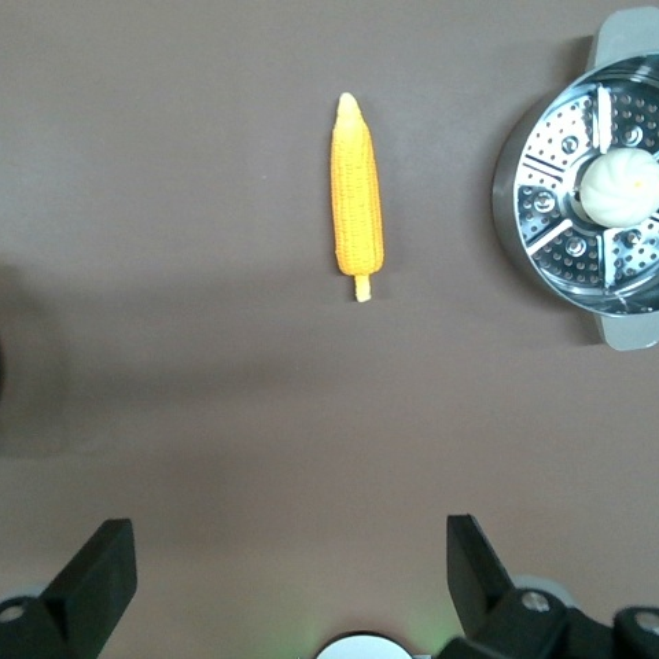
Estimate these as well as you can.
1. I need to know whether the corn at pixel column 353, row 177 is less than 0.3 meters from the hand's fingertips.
no
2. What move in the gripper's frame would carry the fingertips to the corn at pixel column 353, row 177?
right: 0.041 meters, up: 0.170 meters, forward: 0.390 meters
